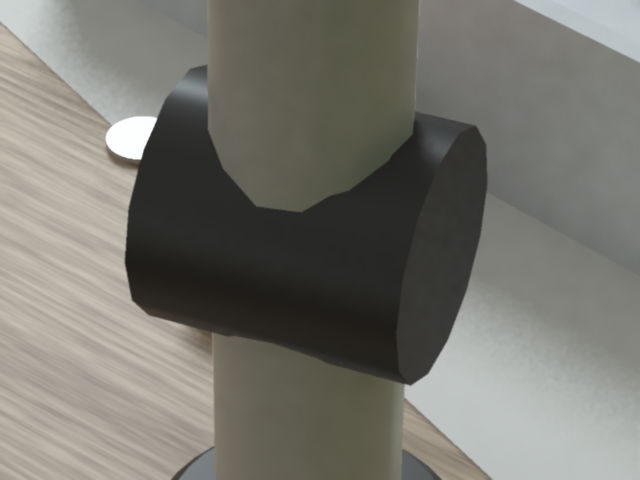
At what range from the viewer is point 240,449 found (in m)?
0.643

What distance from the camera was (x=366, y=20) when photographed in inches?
22.27

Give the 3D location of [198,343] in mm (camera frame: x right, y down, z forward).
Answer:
(-36, 31, 790)

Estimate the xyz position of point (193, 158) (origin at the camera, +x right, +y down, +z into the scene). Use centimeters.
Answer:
(-2.9, -1.8, 60.0)

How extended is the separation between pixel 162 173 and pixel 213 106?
2.0 centimetres

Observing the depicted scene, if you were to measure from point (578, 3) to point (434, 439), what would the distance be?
23.2 cm

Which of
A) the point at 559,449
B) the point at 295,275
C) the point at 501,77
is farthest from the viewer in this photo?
the point at 501,77

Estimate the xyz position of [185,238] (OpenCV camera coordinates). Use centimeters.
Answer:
(-3.0, 0.0, 60.1)

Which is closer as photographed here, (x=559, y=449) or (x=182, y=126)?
(x=182, y=126)

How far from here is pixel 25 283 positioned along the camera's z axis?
0.812 m

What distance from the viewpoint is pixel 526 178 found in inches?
32.80

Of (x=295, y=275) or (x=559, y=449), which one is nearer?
(x=295, y=275)

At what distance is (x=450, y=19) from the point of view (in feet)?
2.706

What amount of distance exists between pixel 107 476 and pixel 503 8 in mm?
189

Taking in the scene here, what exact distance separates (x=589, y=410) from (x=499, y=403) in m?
0.026

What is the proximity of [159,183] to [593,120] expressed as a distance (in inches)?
9.14

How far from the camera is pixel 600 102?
2.605ft

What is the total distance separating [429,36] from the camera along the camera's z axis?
83.6 centimetres

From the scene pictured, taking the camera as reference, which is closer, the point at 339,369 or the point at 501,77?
the point at 339,369

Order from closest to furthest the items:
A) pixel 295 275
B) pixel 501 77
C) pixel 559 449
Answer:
pixel 295 275 < pixel 559 449 < pixel 501 77

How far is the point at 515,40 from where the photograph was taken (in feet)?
2.652

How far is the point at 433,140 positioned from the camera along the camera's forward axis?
597mm

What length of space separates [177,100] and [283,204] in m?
0.038
